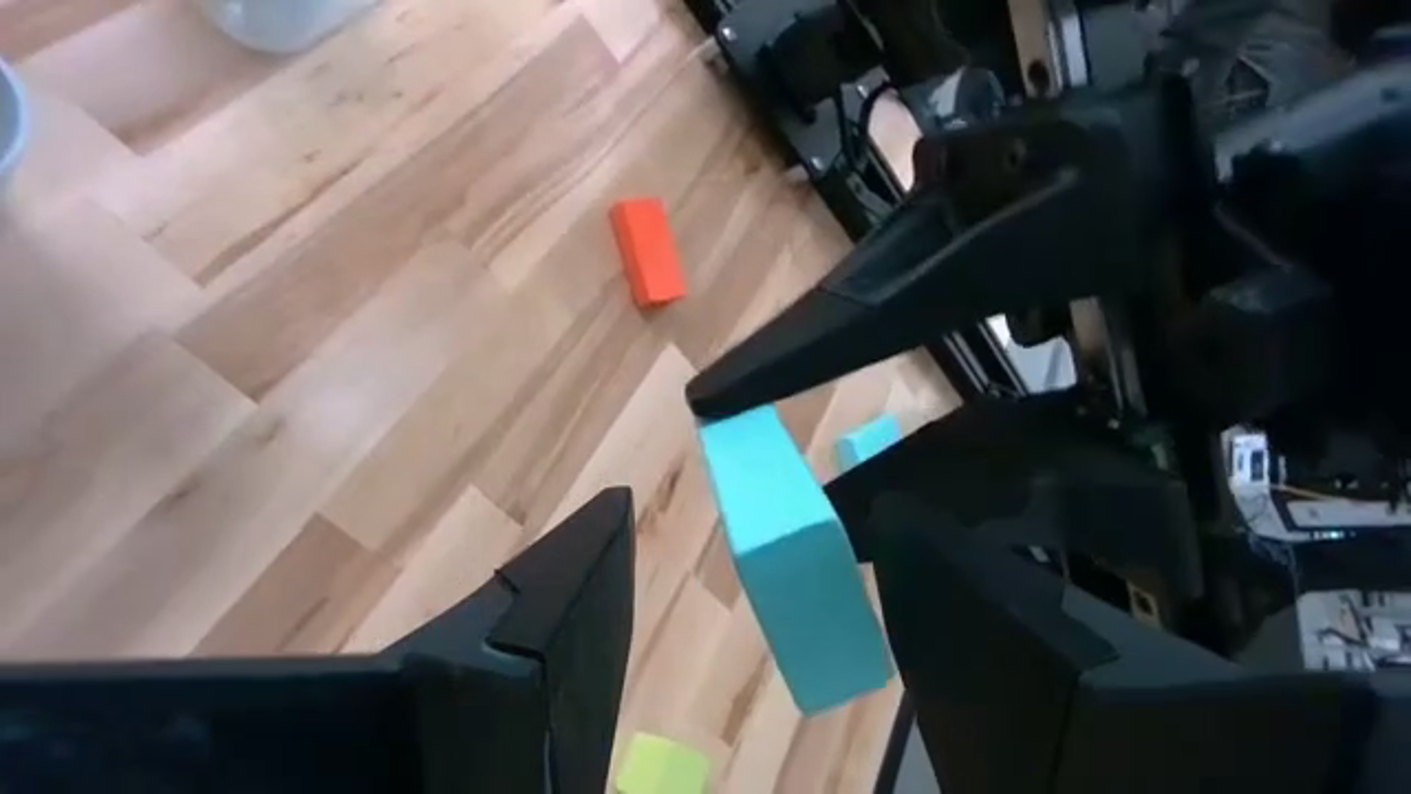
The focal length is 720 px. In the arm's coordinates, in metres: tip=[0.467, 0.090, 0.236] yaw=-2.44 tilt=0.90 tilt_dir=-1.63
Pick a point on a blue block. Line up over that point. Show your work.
Blue block: pixel (792, 554)
Going straight down, the gripper lands at: (776, 528)
Gap right in the picture ≈ -0.008 m (measured in the arm's xy plane; from this camera angle, the point appears right of the landing spot)
Gap up in the picture ≈ -0.005 m
Picture right, in the arm's axes = (cos(yaw), sin(yaw)) = (cos(-2.44), sin(-2.44)) = (-0.764, -0.645)
Picture up, in the arm's axes = (-sin(yaw), cos(yaw)) = (0.645, -0.764)
Move = gap right · picture right + gap up · picture up = -0.008 · (-0.764, -0.645) + (-0.005) · (0.645, -0.764) = (0.003, 0.009) m
New position = tip + move = (0.467, 0.090) + (0.003, 0.009) = (0.470, 0.099) m
Distance to move = √(0.003² + 0.009²) = 0.009 m
Lined up to begin with (within 0.02 m)? 0.009 < 0.02, so yes
